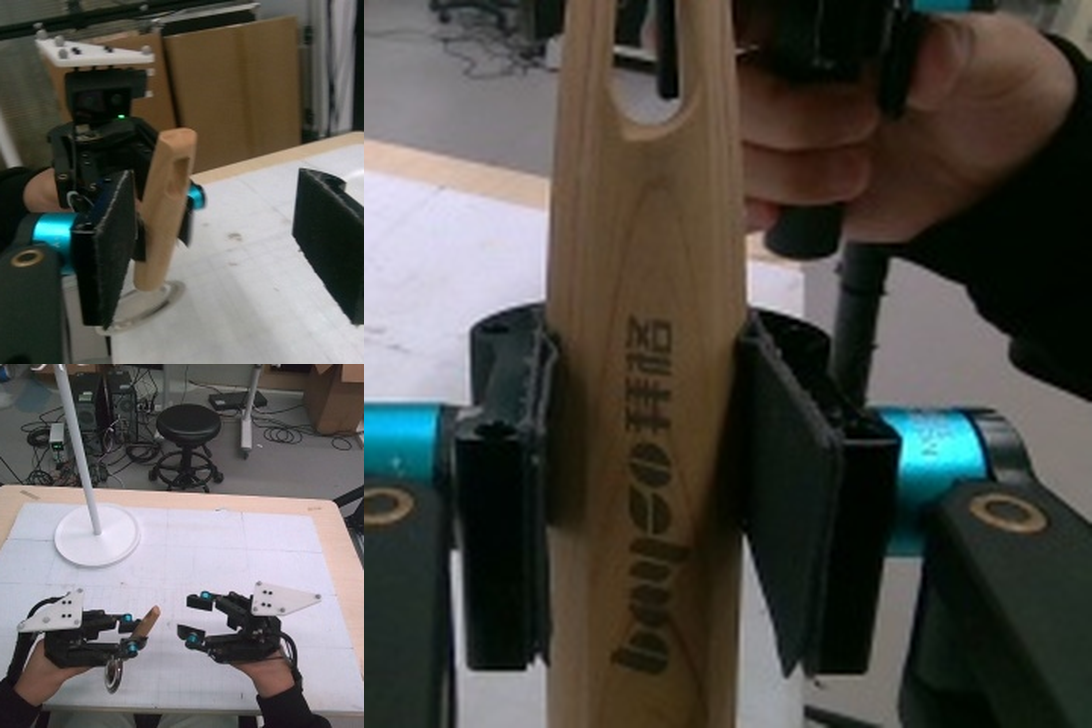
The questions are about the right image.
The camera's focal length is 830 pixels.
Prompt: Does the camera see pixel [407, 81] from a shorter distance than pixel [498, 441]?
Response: No.

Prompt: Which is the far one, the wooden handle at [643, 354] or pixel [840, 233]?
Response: Pixel [840, 233].

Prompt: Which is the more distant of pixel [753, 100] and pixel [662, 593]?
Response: Pixel [753, 100].

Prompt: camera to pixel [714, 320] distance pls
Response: Approximately 84 mm.

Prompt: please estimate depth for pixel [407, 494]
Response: Approximately 64 mm.

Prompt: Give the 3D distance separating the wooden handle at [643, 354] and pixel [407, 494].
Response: Approximately 28 mm.

